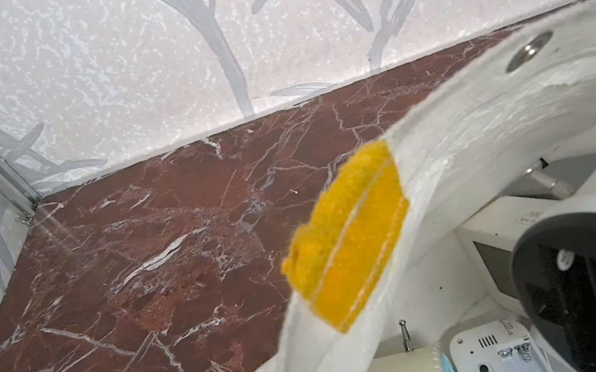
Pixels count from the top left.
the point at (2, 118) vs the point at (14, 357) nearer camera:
The point at (14, 357).
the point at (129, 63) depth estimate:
544 mm.
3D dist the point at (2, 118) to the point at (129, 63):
202 mm.
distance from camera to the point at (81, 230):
539 mm.
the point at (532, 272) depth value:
132 mm.
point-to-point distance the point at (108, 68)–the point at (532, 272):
560 mm.
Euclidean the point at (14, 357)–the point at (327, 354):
488 mm.
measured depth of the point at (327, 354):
95 mm.
